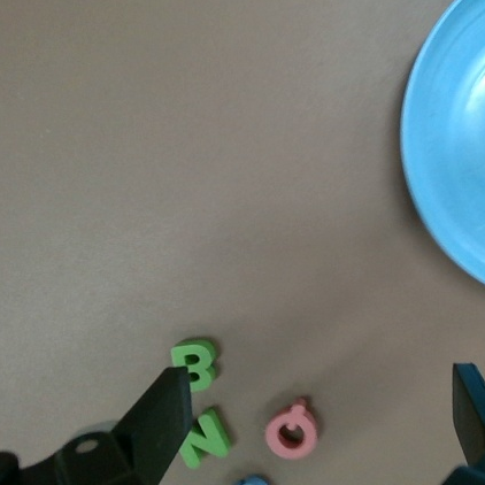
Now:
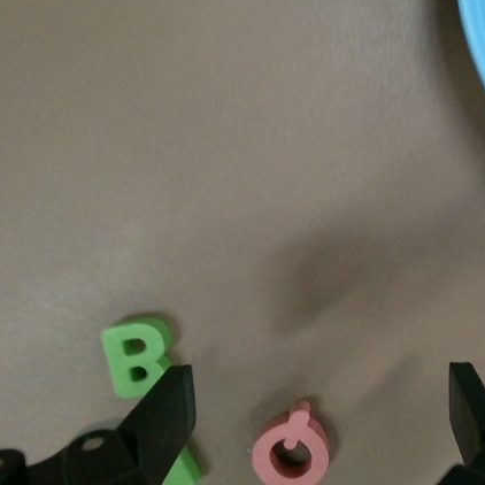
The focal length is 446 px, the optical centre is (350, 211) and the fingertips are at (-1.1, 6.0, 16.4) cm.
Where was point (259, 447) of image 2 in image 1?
[270, 428]
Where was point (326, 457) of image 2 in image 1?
[315, 437]
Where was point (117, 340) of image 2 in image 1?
[181, 355]
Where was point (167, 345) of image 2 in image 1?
[212, 359]
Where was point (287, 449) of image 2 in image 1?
[289, 430]
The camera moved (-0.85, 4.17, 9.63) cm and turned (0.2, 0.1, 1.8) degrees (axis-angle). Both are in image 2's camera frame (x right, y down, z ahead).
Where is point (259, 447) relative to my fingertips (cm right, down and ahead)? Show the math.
Same point in image 1: (270, 428)
Lens distortion: small
Without the rotation = (270, 428) rotated by (-0.2, -0.1, -1.8) degrees = (276, 432)
Shift in x = 276 - 259 = 17 px
Pixels from centre = 276 - 350 = -74 px
Depth = (focal length × move right - pixels from centre × move ahead) / shift = (446 × (-0.85) - (-74) × 9.63) / 17 = (-379.1 - (-712.62)) / 17 = 333.52 / 17 = 19.6 cm
Right of the camera ≈ -4.1 cm
Down from the camera ≈ 10.5 cm
Offset = (right, down, depth) - fingertips = (-4.1, 10.5, 19.6) - (-1.1, 6.0, 16.4) = (-3.0, 4.5, 3.2) cm
Is that point where the fingertips would close? no
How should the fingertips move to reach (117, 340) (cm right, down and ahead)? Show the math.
Same point in image 1: (181, 355)
Lens distortion: small
Without the rotation = (181, 355) rotated by (-0.2, -0.1, -1.8) degrees = (185, 362)
Shift in x = 185 - 117 = 68 px
Pixels from centre = 185 - 350 = -165 px
Depth = (focal length × move right - pixels from centre × move ahead) / shift = (446 × (-0.85) - (-165) × 9.63) / 68 = (-379.1 - (-1588.95)) / 68 = 1209.85 / 68 = 17.8 cm
Right of the camera = (x - centre x) × depth / focal length = (117 - 350) × 17.8 / 446 = -9.3 cm
Down from the camera = (y - centre y) × depth / focal length = (340 - 211) × 17.8 / 446 = 5.1 cm
Offset = (right, down, depth) - fingertips = (-9.3, 5.1, 17.8) - (-1.1, 6.0, 16.4) = (-8.2, -0.9, 1.4) cm
Is that point where the fingertips would close? no
